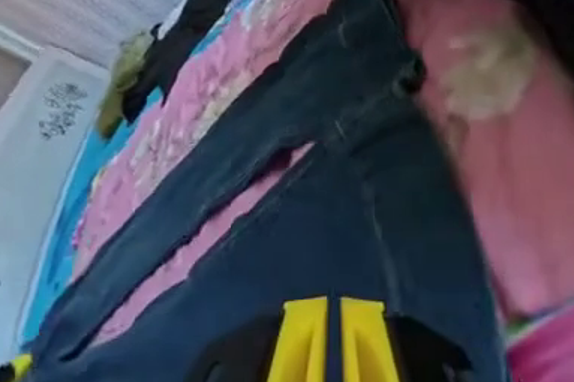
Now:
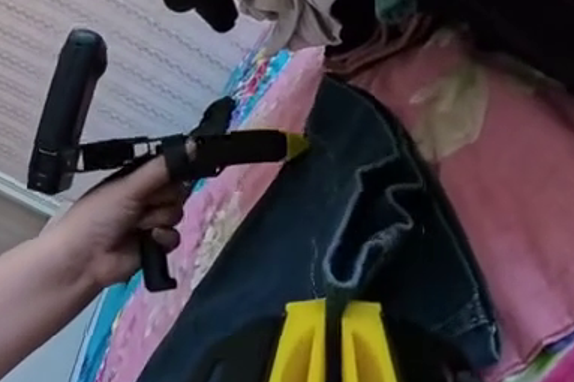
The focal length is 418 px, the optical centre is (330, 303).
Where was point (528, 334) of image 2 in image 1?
[513, 302]
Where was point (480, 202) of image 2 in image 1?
[501, 177]
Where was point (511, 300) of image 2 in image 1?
[506, 271]
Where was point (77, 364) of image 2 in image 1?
[53, 218]
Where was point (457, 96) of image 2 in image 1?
[499, 60]
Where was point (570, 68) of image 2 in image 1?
out of view
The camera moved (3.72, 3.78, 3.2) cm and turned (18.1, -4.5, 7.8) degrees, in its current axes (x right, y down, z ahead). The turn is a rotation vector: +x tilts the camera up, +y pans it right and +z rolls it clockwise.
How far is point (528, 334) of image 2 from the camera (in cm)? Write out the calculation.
In image 1: (513, 302)
Lens distortion: too large to triangulate
Depth ≈ 17.1 cm
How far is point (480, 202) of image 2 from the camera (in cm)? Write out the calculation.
In image 1: (501, 177)
Lens distortion: too large to triangulate
Depth ≈ 21.1 cm
